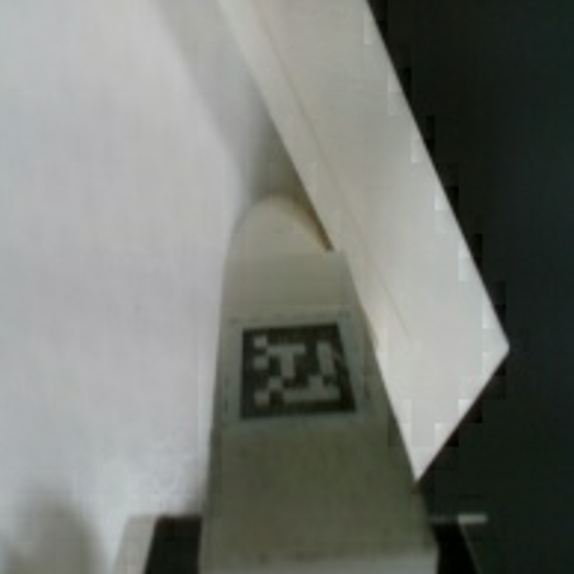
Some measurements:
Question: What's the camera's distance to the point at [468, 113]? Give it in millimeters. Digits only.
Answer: 148

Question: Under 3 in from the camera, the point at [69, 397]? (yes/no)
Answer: no

